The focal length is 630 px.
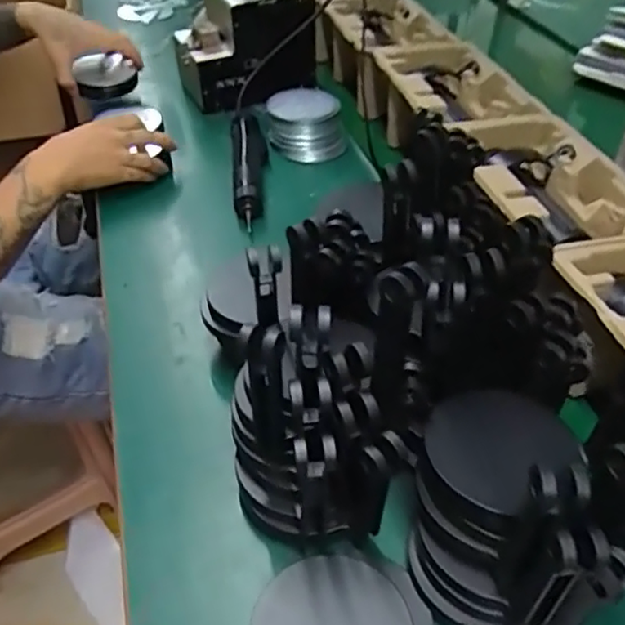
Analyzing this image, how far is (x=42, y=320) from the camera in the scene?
0.81 meters

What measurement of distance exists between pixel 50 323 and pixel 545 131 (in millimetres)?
646

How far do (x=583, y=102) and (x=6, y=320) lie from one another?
1.02m

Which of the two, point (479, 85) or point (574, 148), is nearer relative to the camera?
point (574, 148)

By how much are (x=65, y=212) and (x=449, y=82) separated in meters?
0.64

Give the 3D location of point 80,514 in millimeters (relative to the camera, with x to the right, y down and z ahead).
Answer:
(-437, 380, 1177)

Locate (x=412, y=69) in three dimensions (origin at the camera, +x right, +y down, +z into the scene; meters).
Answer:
(0.131, -0.320, 0.830)

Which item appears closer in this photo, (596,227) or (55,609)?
(596,227)

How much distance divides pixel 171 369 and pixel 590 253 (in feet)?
1.23

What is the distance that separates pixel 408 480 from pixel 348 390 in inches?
4.56

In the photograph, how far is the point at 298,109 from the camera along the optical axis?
0.84m

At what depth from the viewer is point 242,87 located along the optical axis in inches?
35.50

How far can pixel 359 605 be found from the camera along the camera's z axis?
40.2 cm

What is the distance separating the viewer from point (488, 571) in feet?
1.27

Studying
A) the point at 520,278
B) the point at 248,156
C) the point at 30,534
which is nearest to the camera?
the point at 520,278

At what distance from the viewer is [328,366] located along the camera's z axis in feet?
1.20

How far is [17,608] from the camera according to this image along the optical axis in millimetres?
1124

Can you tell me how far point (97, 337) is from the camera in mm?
833

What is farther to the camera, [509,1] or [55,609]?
[509,1]

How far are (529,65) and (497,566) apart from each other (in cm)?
137.1

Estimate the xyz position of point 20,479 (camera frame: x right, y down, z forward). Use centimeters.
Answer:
(-57.4, 32.9, 122.6)

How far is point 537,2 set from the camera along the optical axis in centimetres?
129.2

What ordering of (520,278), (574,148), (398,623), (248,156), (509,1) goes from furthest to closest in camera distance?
(509,1) > (248,156) > (574,148) > (520,278) > (398,623)
